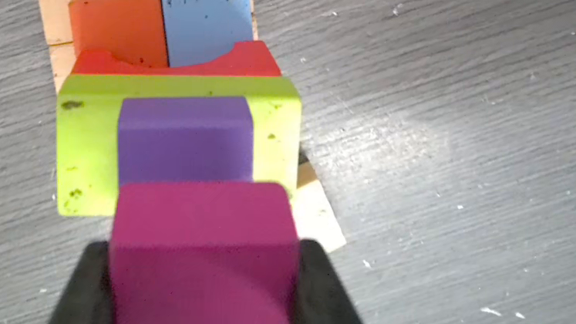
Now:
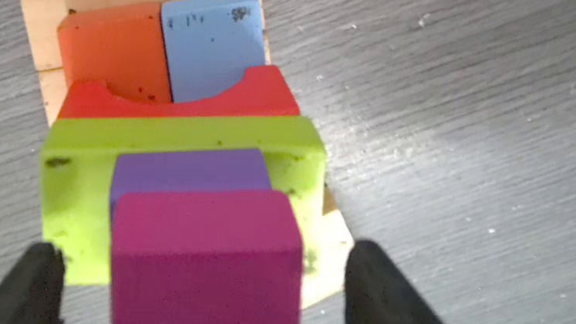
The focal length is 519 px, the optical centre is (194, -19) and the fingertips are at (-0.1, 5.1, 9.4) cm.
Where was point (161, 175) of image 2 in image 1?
[161, 116]
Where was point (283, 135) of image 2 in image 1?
[266, 89]
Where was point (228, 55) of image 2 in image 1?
[220, 31]
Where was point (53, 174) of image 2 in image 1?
[68, 115]
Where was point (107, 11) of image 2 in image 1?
out of view
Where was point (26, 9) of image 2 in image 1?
out of view
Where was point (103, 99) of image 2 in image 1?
[109, 63]
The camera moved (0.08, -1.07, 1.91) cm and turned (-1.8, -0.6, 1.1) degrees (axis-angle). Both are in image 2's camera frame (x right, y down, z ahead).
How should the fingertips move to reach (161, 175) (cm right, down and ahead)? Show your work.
Same point in image 1: (161, 116)
Lens distortion: small
Corrected for the turn = (161, 116) rotated by (1.8, 0.6, -1.1) degrees = (169, 99)
Disparity in y = 99 - 175 = -76 px
Pixels from centre = 99 - (-19) = 118 px
Depth = (focal length * move down - pixels from centre * move ahead) / disparity = (519 * (-1.07) - 118 * 1.91) / (-76) = (-555.33 - 225.38) / (-76) = -780.71 / (-76) = 10.3 cm
Right of the camera ~ -0.7 cm
Down from the camera ~ 3.6 cm
Offset = (right, down, depth) - fingertips = (-0.7, 3.6, 10.3) - (-0.1, 5.1, 9.4) = (-0.6, -1.5, 0.9) cm
Between the fingers? maybe
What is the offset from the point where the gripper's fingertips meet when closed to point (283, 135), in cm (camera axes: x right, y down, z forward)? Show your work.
Same point in image 1: (266, 89)
Lens distortion: small
Corrected for the turn = (266, 89) rotated by (1.8, 0.6, -1.1) degrees = (273, 71)
Disparity in y = 71 - 135 = -64 px
Pixels from centre = 71 - (-19) = 90 px
Depth = (focal length * move down - pixels from centre * move ahead) / disparity = (519 * (-1.07) - 90 * 1.91) / (-64) = (-555.33 - 171.9) / (-64) = -727.23 / (-64) = 11.4 cm
Right of the camera ~ 1.9 cm
Down from the camera ~ 3.2 cm
Offset = (right, down, depth) - fingertips = (1.9, 3.2, 11.4) - (-0.1, 5.1, 9.4) = (2.0, -1.9, 2.0) cm
Between the fingers? no
